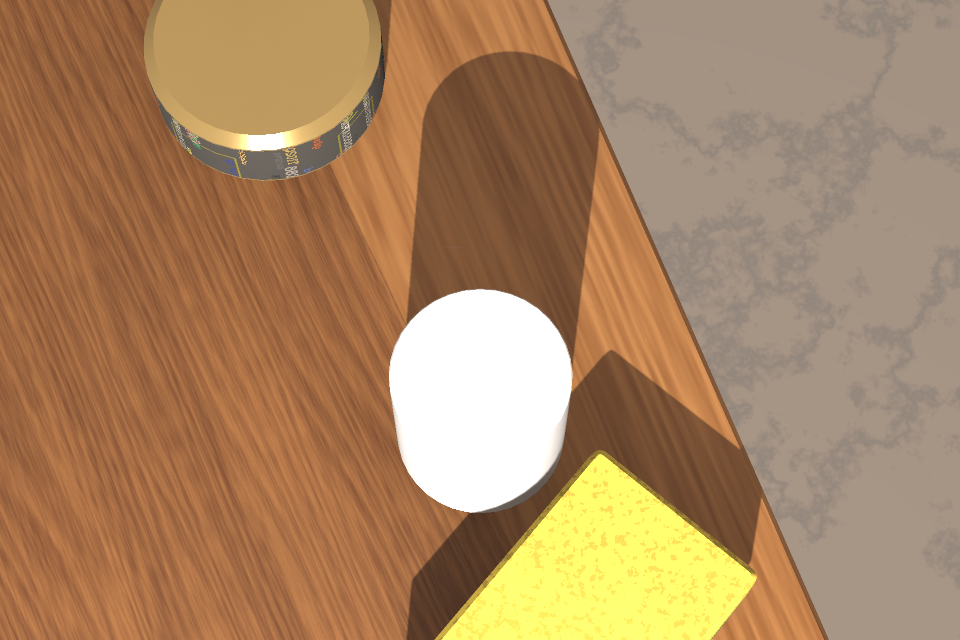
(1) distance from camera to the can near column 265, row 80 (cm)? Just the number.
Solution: 68.8
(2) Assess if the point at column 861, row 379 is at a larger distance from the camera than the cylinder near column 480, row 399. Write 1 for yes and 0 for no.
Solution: 1
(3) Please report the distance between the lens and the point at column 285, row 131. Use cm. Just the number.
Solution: 68.2
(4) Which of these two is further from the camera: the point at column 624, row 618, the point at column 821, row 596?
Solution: point at column 821, row 596
